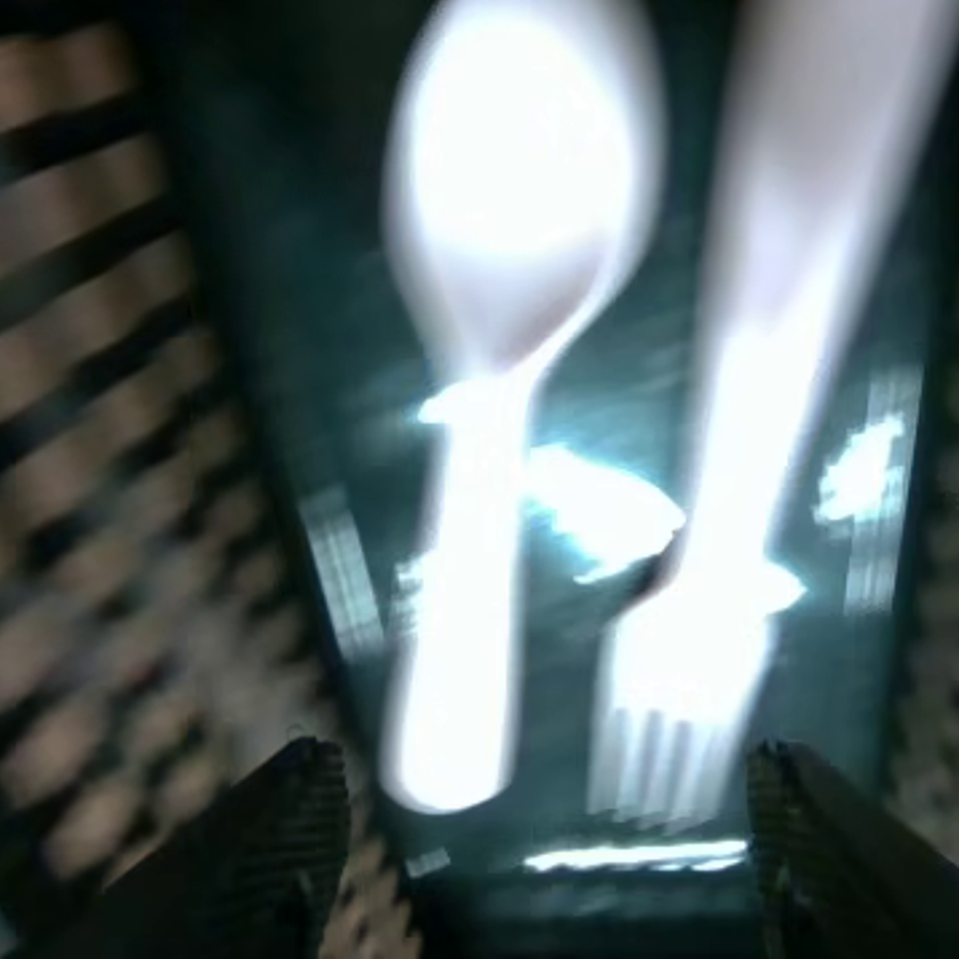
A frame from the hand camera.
Operator: The white fork at (842, 52) stays put; if you carried the large white spoon at (526, 119) there, would you move it right or left across the image?
(1) right
(2) left
Robot: (1)
Operator: Along the gripper's pointing axis, does a displacement of 3 centimetres leave the fingertips short of the plane level with the white fork at (842, 52)?
(1) No
(2) Yes
Robot: (2)
